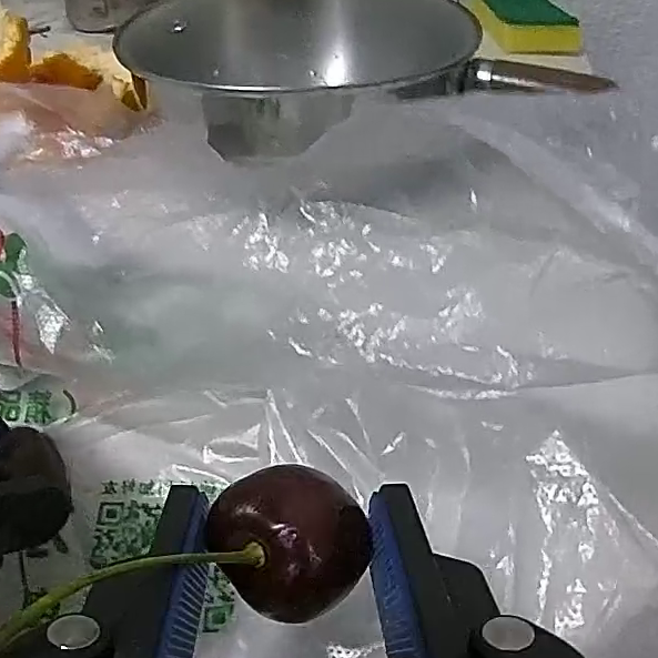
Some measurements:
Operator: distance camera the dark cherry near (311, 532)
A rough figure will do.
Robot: ~11 centimetres
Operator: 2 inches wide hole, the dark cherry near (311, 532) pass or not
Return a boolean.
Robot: true
